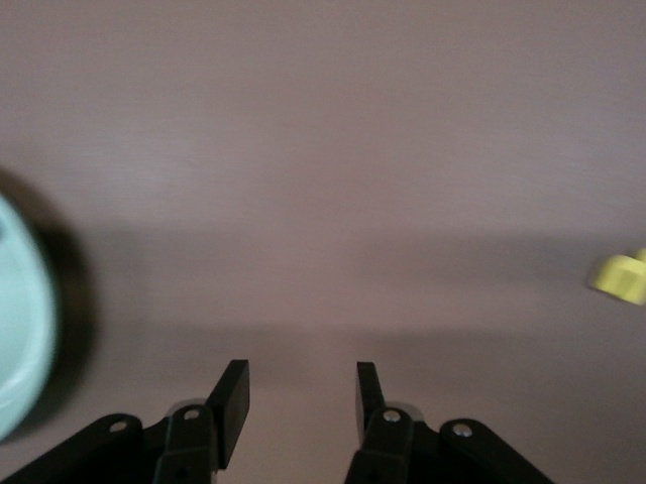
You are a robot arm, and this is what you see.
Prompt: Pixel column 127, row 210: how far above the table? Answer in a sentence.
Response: Its height is 0 millimetres.

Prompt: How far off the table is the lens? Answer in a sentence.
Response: The camera is at 245 millimetres.

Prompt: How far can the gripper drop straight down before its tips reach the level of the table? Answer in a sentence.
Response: The tips are 87 millimetres up.

